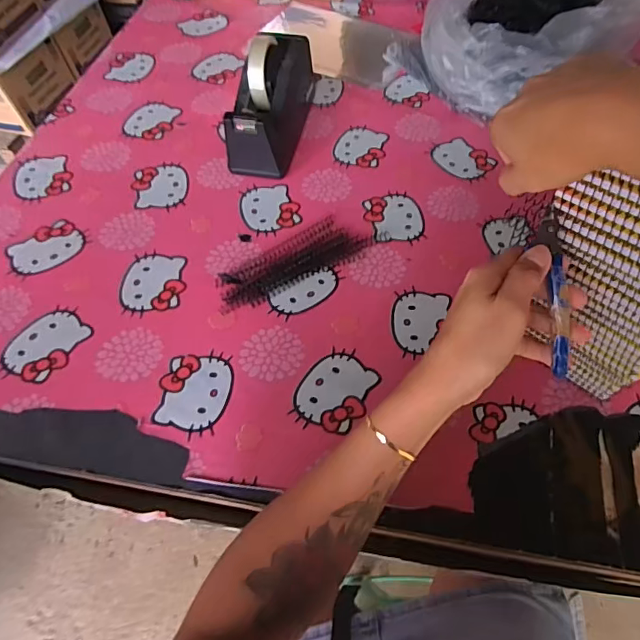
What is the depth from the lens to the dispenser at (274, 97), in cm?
66.7
